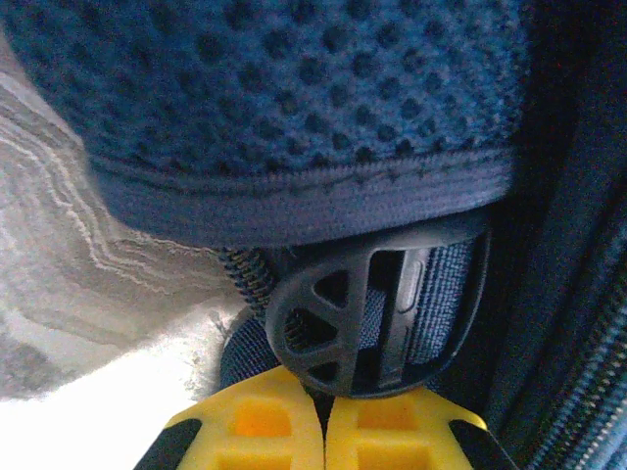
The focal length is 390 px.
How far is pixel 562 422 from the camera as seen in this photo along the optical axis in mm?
69

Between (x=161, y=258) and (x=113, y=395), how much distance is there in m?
0.04

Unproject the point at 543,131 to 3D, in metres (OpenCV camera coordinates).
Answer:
(0.035, -0.016, 0.058)

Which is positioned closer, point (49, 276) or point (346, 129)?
point (346, 129)

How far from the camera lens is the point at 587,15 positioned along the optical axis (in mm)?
51

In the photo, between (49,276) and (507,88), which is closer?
(507,88)

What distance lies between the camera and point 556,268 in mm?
62

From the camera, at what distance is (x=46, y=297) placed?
2.88 inches

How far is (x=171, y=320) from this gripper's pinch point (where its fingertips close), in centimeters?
3.9

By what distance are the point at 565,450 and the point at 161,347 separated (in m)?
0.09

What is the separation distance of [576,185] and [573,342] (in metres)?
0.03

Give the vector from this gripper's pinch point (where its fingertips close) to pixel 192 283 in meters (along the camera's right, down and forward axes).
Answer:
(-0.031, -0.023, 0.002)

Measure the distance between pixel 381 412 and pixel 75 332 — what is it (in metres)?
0.06

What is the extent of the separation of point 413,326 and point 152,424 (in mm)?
77

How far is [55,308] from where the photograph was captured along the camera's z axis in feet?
0.25

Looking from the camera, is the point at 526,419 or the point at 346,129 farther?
the point at 526,419

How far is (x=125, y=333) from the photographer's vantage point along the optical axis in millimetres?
87

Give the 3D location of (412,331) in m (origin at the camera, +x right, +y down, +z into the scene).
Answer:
(0.017, 0.016, 0.065)

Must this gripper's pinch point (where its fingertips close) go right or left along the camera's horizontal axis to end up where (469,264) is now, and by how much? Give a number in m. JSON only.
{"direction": "right", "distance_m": 0.024}

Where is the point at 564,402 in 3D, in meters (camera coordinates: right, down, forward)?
(0.045, 0.030, 0.067)

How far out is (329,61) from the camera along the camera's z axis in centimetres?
4.3

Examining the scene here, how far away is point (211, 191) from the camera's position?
4.9 centimetres

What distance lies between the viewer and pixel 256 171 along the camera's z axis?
0.161 feet

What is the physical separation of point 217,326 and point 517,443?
75 mm
